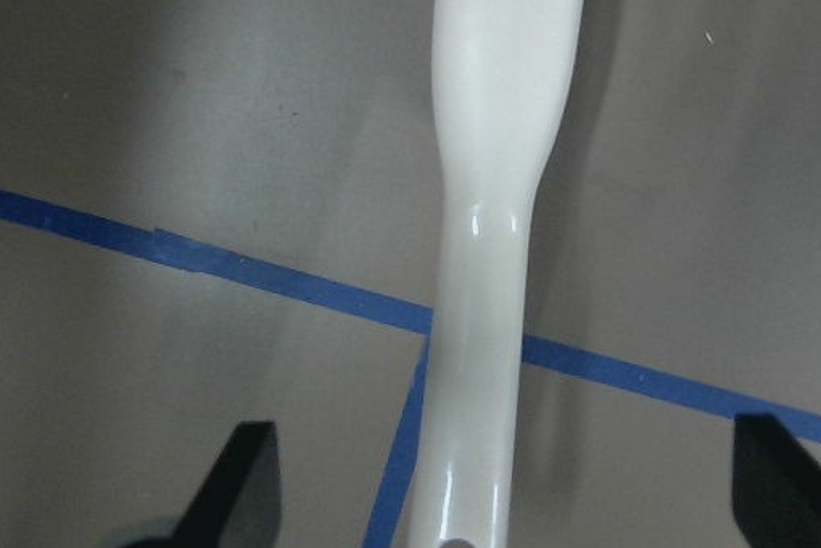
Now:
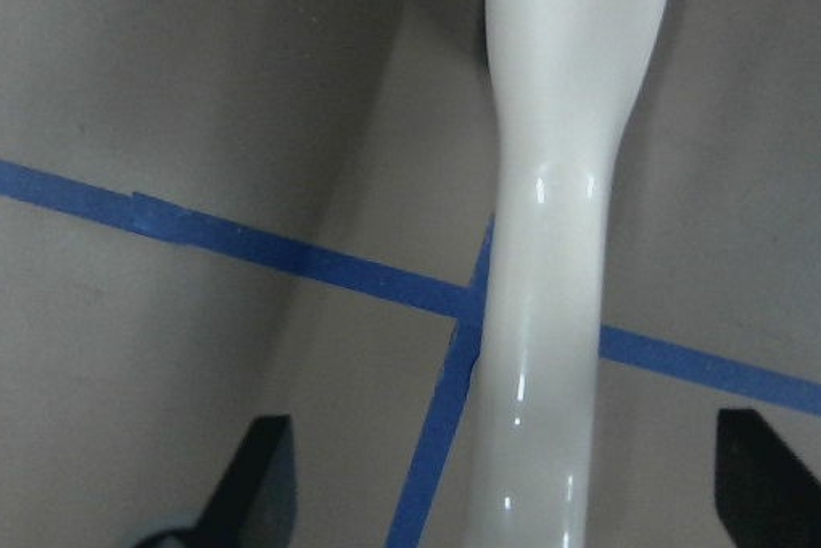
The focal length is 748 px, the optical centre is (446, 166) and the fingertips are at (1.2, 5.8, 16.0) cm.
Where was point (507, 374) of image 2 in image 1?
[445, 382]
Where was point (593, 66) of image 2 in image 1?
[512, 129]
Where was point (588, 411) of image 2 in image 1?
[509, 420]
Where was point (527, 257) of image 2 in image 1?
[462, 284]
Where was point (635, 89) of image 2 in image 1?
[547, 147]
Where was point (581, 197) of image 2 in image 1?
[506, 234]
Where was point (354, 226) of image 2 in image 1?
[338, 256]
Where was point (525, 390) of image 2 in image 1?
[459, 396]
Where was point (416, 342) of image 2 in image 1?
[391, 355]
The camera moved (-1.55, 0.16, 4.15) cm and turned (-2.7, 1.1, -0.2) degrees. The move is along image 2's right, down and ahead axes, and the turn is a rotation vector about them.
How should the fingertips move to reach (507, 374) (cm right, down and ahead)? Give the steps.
In image 1: (445, 382)
Lens distortion: small
With the camera's turn undone = (445, 382) rotated by (2.7, -1.1, 0.2) degrees = (430, 344)
Disparity in x = 430 - 507 = -77 px
Pixels from centre = 430 - 446 = -16 px
Depth = (focal length * move right - pixels from centre * move ahead) / disparity = (748 * (-1.55) - (-16) * 4.15) / (-77) = (-1159.4 - (-66.4)) / (-77) = -1093 / (-77) = 14.2 cm
Right of the camera = (x - centre x) * depth / focal length = (507 - 446) * 14.2 / 748 = 1.2 cm
Down from the camera = (y - centre y) * depth / focal length = (374 - 166) * 14.2 / 748 = 3.9 cm
From the fingertips = (right, down, depth) - fingertips = (1.2, 3.9, 14.2) - (1.2, 5.8, 16.0) = (0.0, -1.9, -1.8) cm
Would closing now pinch that exact spot? no
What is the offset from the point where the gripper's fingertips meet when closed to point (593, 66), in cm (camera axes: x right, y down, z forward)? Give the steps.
In image 1: (512, 129)
Lens distortion: small
With the camera's turn undone = (512, 129) rotated by (2.7, -1.1, 0.2) degrees = (498, 94)
Disparity in x = 498 - 593 = -95 px
Pixels from centre = 498 - 446 = 52 px
Depth = (focal length * move right - pixels from centre * move ahead) / disparity = (748 * (-1.55) - 52 * 4.15) / (-95) = (-1159.4 - 215.8) / (-95) = -1375.2 / (-95) = 14.5 cm
Right of the camera = (x - centre x) * depth / focal length = (593 - 446) * 14.5 / 748 = 2.8 cm
Down from the camera = (y - centre y) * depth / focal length = (66 - 166) * 14.5 / 748 = -1.9 cm
From the fingertips = (right, down, depth) - fingertips = (2.8, -1.9, 14.5) - (1.2, 5.8, 16.0) = (1.6, -7.7, -1.5) cm
Would closing now pinch that exact spot? no
